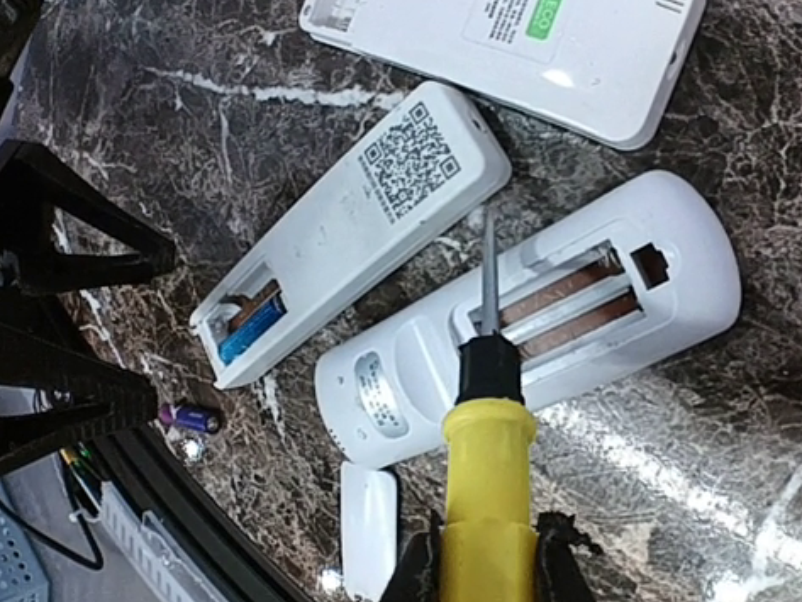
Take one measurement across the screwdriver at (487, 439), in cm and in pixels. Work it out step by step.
Real size ≈ 1.7 cm
Endpoints: (446, 439), (533, 439)
Size in pixels = 533 − 446 = 87 px
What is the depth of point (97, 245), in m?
0.303
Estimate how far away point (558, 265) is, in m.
0.148
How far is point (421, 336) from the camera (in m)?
0.166
